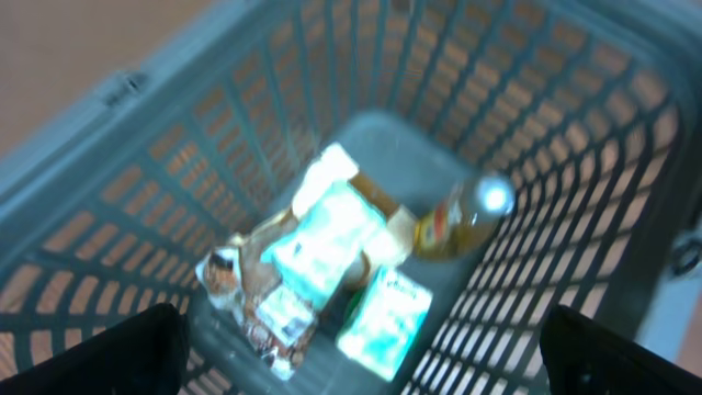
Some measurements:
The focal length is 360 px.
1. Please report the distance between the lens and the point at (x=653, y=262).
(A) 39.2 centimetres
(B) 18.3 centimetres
(B) 18.3 centimetres
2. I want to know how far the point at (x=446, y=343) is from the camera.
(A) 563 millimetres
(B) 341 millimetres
(B) 341 millimetres
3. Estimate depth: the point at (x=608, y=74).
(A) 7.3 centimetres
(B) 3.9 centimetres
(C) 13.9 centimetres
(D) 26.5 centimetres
(D) 26.5 centimetres
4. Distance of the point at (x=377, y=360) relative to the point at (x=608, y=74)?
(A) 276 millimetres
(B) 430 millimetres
(A) 276 millimetres
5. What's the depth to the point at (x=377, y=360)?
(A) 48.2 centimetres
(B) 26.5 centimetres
(B) 26.5 centimetres
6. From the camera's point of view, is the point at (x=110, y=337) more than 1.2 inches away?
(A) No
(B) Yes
(B) Yes
